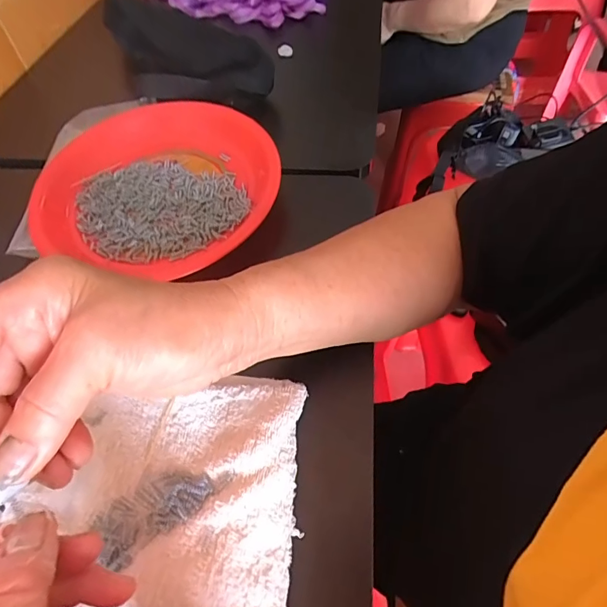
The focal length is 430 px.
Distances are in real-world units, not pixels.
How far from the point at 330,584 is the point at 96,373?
18.7 cm

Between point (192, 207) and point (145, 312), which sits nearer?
point (145, 312)

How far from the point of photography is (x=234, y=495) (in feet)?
0.786

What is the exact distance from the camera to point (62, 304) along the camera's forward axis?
175 millimetres

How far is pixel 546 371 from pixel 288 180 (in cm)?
31.6

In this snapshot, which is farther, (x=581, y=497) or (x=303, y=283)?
(x=303, y=283)

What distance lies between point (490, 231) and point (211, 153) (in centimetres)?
28.7

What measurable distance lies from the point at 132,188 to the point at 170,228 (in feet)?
0.226

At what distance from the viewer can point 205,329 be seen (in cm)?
19.6

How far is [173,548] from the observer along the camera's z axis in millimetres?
229

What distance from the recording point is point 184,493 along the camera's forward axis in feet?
0.809

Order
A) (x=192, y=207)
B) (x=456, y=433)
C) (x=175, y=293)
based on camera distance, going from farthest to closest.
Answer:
(x=192, y=207) → (x=456, y=433) → (x=175, y=293)

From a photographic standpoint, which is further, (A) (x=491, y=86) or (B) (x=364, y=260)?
(A) (x=491, y=86)

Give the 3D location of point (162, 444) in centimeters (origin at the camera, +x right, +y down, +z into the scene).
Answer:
(-8.9, 8.9, 27.0)

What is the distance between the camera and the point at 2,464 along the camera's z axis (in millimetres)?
166

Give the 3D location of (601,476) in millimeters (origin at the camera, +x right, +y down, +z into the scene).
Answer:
(127, 74, 183)

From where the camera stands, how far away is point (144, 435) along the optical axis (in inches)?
10.67

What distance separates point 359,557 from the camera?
258 mm

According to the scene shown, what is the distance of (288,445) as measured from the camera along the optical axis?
0.263 m

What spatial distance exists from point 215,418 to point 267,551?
0.275 feet

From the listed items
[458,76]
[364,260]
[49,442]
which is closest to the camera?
[49,442]

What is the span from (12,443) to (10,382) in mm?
31

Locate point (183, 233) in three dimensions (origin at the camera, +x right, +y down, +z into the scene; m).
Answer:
(-0.107, -0.063, 0.383)
